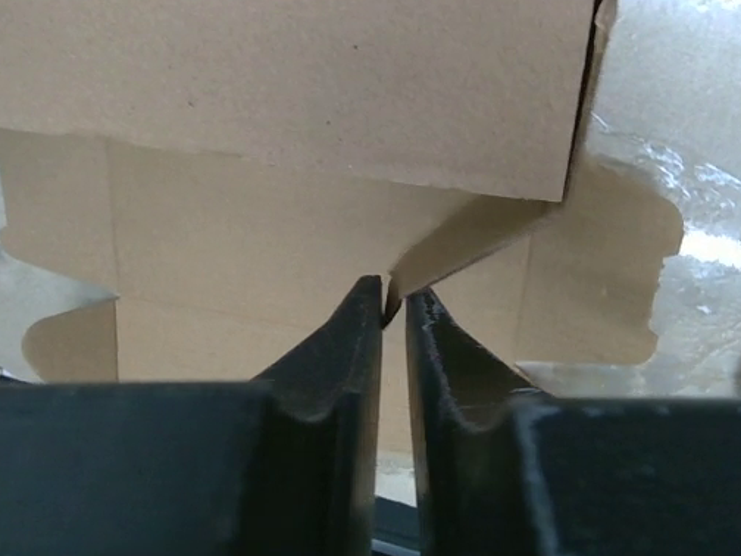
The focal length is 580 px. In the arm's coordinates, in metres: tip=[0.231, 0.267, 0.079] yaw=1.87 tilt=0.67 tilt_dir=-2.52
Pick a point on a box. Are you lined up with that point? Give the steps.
Box: at (250, 108)
Where the gripper would land if lowered vertically: (437, 227)
Gap right in the image ~ -0.022 m
Gap up in the image ~ 0.047 m
Image right, in the arm's axes = (cos(yaw), sin(yaw)) = (cos(1.87), sin(1.87)) = (-0.295, 0.956)
Image up, in the arm's axes = (-sin(yaw), cos(yaw)) = (-0.956, -0.295)
Move = gap right * image right + gap up * image up = -0.022 * (-0.295, 0.956) + 0.047 * (-0.956, -0.295) = (-0.038, -0.035) m
Goal = tip + move = (0.231, 0.267) + (-0.038, -0.035) = (0.193, 0.232) m
Distance to move = sqrt((-0.038)**2 + (-0.035)**2) = 0.052 m
Lined up (within 0.02 m)? 0.052 >= 0.02, so no
